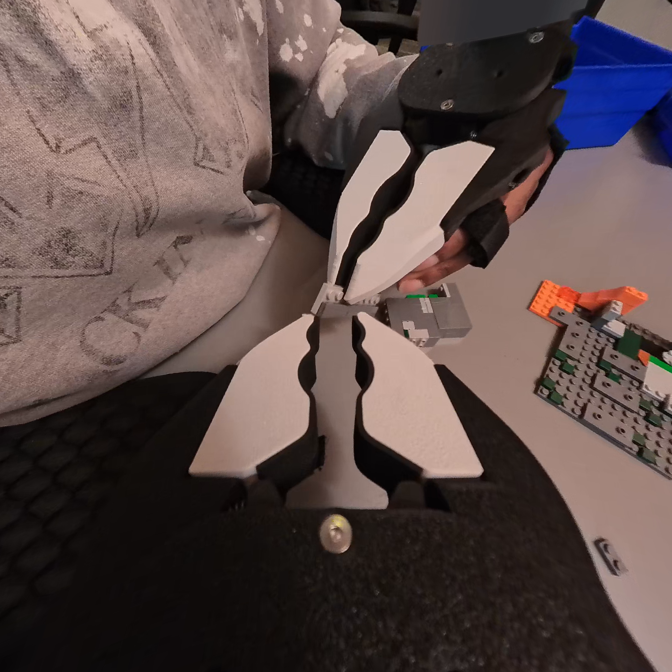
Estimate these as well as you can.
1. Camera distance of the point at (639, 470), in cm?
19.7
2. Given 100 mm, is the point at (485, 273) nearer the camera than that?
No.
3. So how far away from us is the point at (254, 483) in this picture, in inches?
2.5
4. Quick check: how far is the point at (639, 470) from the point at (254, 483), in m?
0.274
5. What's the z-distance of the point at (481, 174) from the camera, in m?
0.123
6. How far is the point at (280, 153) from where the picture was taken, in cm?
34.7
